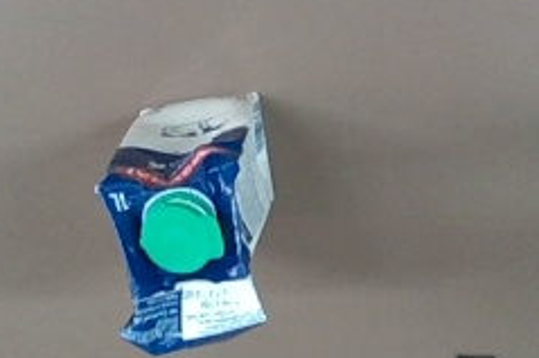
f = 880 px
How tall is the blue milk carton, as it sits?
~20.0 centimeters
